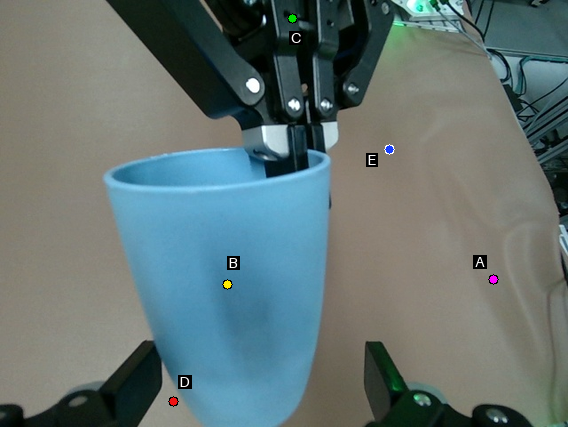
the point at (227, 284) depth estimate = 119 millimetres.
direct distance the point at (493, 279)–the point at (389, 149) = 302 millimetres.
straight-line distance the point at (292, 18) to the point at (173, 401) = 439 millimetres.
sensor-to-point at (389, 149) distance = 666 millimetres.
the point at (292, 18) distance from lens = 150 millimetres.
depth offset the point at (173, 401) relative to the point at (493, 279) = -185 millimetres.
